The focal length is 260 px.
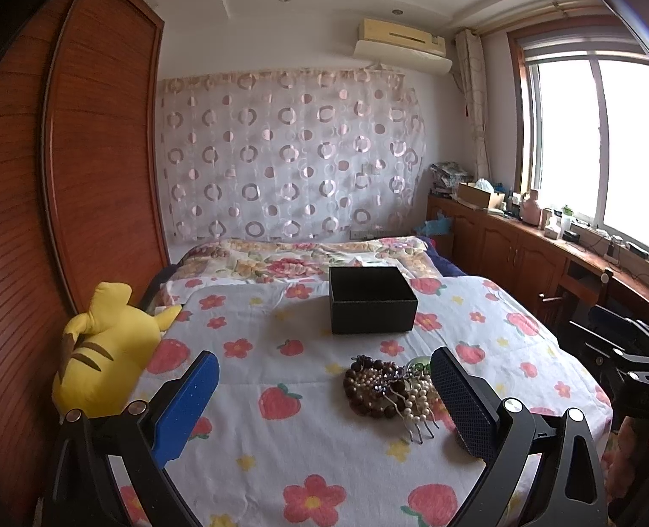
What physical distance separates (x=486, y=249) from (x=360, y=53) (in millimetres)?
1821

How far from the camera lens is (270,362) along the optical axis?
1.074 ft

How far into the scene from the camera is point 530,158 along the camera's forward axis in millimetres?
1482

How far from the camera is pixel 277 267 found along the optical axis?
4.162 feet

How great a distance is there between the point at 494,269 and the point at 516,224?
346 millimetres

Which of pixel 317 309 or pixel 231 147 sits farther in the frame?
pixel 231 147

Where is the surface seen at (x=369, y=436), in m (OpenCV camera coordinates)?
(0.046, 0.176, 0.222)

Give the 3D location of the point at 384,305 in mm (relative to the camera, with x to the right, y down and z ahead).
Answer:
(85, 59, 364)

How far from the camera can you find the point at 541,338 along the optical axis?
0.336 m

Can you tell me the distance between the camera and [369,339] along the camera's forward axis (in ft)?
1.220

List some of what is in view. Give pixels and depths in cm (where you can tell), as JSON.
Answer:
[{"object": "open black box", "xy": [371, 300]}, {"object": "yellow plush toy", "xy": [103, 350]}, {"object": "wooden wardrobe", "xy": [90, 167]}, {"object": "folded floral quilt", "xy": [299, 261], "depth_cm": 134.5}]

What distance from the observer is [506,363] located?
0.977 feet

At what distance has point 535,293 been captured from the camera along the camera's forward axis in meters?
1.135

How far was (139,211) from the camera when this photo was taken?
3.136 ft

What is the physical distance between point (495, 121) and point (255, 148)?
6.762 feet

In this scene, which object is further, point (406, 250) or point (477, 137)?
point (477, 137)

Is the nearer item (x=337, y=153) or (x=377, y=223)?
(x=337, y=153)

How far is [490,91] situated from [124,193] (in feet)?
8.828
